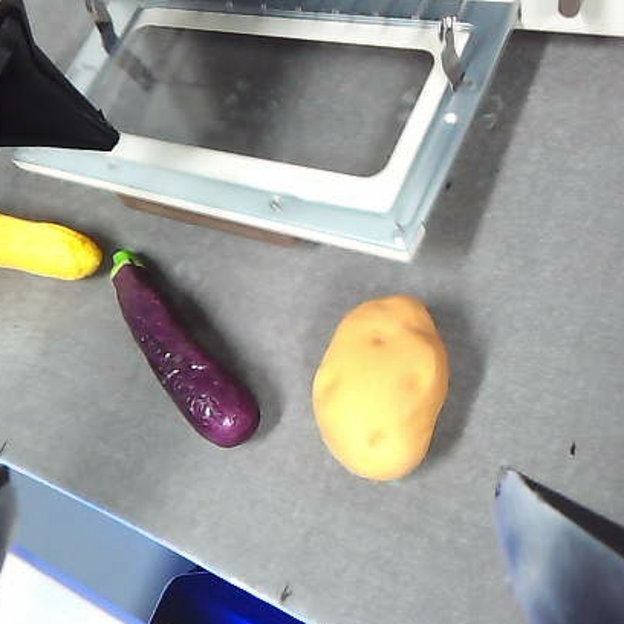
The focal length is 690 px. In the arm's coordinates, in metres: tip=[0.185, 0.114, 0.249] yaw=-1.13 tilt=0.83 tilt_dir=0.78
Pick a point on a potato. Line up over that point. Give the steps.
Potato: at (384, 372)
Where the gripper would land: (414, 583)
Error right in the picture ≈ 0.001 m
Error up in the picture ≈ 0.088 m
Picture right, in the arm's axes = (cos(yaw), sin(yaw)) = (cos(-1.13), sin(-1.13)) = (0.427, -0.904)
Picture up, in the arm's axes = (-sin(yaw), cos(yaw)) = (0.904, 0.427)
Move = error right × picture right + error up × picture up = 0.001 × (0.427, -0.904) + 0.088 × (0.904, 0.427) = (0.080, 0.037) m
Target = tip + move = (0.185, 0.114) + (0.080, 0.037) = (0.265, 0.151) m
Length of the move = √(0.080² + 0.037²) = 0.088 m
Lined up to begin with (within 0.02 m)? 0.088 ≥ 0.02, so no
